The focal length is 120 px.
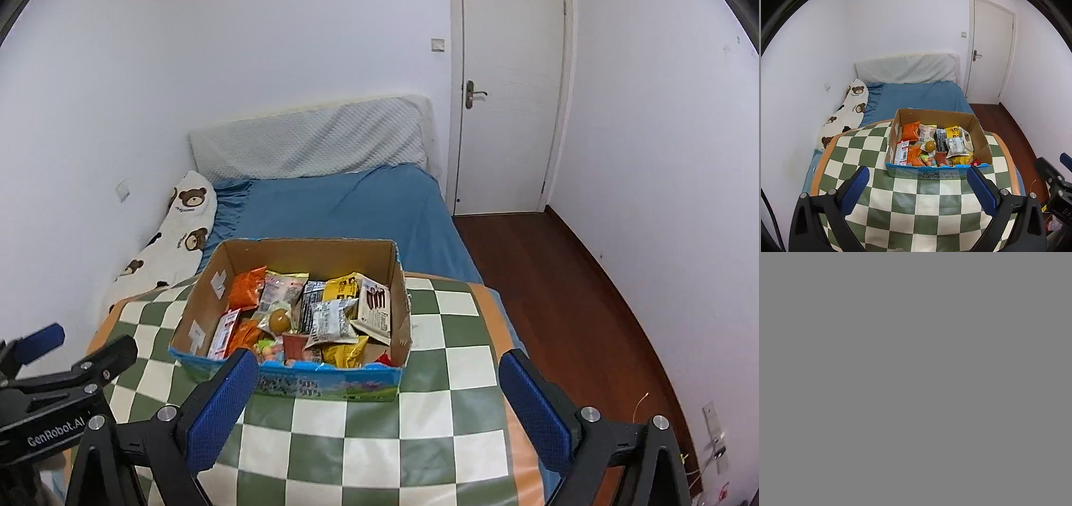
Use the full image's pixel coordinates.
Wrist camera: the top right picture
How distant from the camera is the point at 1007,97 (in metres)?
1.722

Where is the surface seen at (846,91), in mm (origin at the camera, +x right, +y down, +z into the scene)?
(-942, -509, 1311)

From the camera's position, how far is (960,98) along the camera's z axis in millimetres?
1336

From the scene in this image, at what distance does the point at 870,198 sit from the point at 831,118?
1052 mm

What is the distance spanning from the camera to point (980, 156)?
41.0 centimetres

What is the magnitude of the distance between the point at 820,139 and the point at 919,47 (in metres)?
1.626

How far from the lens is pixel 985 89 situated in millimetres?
1811

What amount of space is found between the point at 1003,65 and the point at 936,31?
123.1cm

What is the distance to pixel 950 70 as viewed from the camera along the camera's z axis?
1.543 metres

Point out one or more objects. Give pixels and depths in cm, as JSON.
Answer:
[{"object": "checkered table", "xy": [916, 209], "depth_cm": 33.4}, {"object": "bear-print pillow", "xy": [848, 112], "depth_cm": 112.7}, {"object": "white packet", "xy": [955, 148], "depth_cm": 40.5}, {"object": "black bar", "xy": [940, 140], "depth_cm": 47.8}, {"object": "grey headboard cushion", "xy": [906, 67], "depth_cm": 153.3}, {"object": "round brown snack", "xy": [930, 146], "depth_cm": 44.2}]

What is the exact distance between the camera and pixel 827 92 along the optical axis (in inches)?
37.42

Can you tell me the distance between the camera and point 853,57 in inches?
53.77

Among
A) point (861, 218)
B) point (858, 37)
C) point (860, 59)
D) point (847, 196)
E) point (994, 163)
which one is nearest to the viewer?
point (847, 196)

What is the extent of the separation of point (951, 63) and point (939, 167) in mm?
1634

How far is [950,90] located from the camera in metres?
1.455

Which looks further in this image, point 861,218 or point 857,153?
point 857,153

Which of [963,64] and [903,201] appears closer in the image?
[903,201]

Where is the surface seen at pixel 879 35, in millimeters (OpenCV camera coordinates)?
(-525, -1306, 1189)
